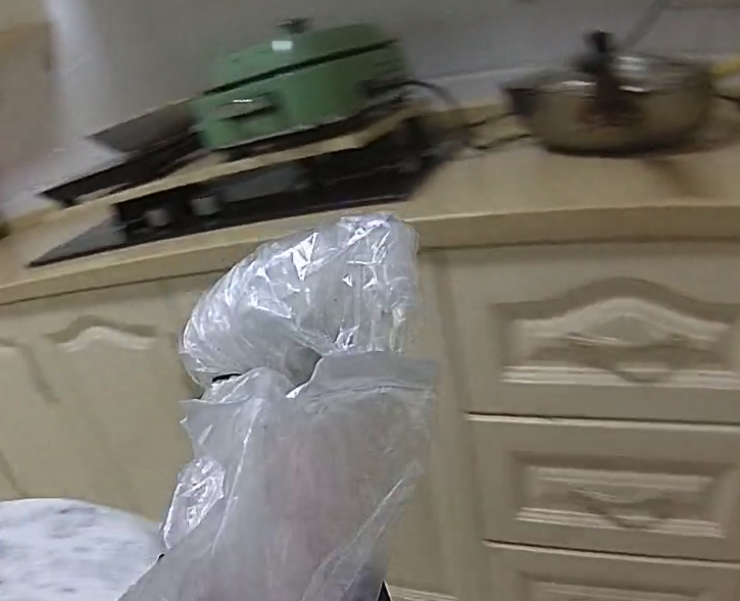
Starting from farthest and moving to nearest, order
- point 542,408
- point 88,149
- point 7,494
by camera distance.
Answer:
1. point 88,149
2. point 7,494
3. point 542,408

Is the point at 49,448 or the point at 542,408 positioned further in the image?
the point at 49,448

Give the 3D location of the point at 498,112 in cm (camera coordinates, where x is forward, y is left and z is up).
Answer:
(116.2, -25.3, 36.4)

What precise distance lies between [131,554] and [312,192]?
2.081 feet

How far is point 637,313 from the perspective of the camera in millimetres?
657

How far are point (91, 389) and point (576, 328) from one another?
86.4 cm

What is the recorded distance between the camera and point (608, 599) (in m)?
0.851

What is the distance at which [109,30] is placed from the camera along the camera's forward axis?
139.1 cm

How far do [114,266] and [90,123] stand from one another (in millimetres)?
850

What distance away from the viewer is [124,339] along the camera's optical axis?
38.83 inches

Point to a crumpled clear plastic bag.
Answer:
[285, 505]

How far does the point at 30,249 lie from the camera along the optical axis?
1317 millimetres

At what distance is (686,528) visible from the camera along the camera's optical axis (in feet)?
2.444

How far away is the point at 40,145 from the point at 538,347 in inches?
61.52

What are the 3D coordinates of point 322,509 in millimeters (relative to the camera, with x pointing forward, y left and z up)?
(99, 7, -34)

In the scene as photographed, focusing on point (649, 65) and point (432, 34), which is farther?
point (432, 34)

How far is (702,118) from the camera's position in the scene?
0.746m

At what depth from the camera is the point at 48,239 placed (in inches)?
53.82
